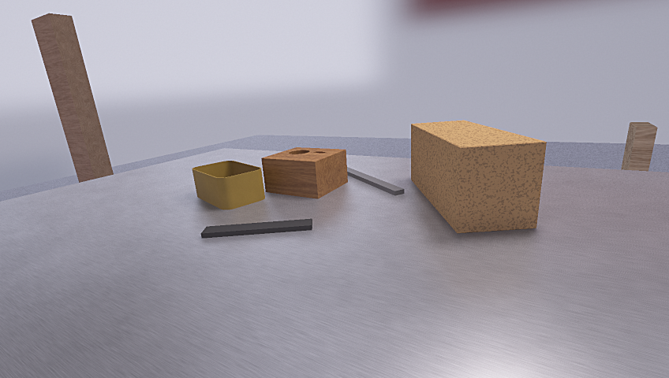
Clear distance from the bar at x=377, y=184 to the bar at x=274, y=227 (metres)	0.14
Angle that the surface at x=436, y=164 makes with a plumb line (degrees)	0
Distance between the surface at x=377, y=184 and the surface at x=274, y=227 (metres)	0.20
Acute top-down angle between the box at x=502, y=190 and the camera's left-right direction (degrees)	89
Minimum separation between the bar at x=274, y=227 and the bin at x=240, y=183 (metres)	0.07
